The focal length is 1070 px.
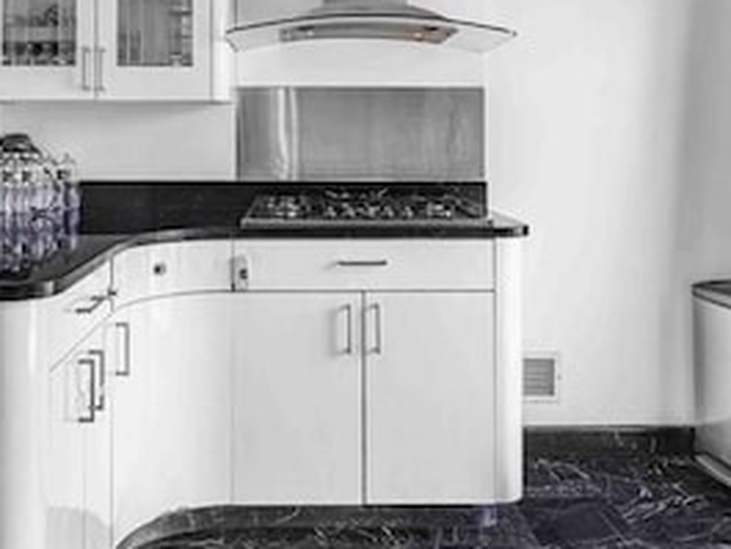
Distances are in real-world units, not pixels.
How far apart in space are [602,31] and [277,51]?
1175 millimetres

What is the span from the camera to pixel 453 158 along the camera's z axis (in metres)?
3.81

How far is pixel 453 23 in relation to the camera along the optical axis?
3.35 meters

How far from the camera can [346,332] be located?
3155 millimetres

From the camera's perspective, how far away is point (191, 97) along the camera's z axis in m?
3.43

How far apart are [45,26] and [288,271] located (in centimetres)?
115

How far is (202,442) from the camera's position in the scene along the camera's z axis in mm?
3120

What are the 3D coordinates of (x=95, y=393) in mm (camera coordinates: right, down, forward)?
(-604, 263, 2351)

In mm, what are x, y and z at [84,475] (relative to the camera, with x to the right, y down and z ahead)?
(-612, 435, 2299)

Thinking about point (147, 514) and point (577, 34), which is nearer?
point (147, 514)

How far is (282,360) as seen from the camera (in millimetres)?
3154

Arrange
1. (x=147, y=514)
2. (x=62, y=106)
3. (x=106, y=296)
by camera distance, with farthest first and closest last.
1. (x=62, y=106)
2. (x=147, y=514)
3. (x=106, y=296)

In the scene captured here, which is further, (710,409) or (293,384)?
(710,409)

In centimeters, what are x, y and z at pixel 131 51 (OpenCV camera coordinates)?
(-76, -72, 338)

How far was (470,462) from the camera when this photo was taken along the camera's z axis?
10.5 feet

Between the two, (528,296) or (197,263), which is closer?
(197,263)

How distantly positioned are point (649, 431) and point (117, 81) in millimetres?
2254

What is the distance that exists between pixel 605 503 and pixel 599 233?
0.99 meters

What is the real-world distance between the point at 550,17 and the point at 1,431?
2.67m

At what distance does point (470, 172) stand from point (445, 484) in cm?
117

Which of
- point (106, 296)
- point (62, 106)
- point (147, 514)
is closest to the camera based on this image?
point (106, 296)

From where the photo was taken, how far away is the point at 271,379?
10.3ft

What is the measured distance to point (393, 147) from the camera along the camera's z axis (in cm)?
379
